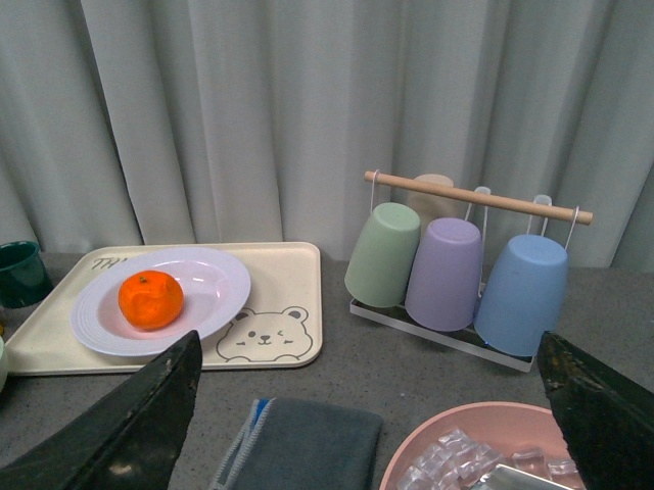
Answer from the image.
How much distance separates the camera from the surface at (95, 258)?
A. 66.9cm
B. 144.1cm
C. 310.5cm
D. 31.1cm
A.
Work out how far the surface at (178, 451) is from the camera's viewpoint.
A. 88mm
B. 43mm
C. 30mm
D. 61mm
A.
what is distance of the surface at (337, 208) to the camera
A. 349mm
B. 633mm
B.
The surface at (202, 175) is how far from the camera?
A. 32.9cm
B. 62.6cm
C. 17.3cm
B.
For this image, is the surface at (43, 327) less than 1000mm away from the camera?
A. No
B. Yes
B.
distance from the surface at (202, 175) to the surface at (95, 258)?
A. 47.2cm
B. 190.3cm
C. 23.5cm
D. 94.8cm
C.
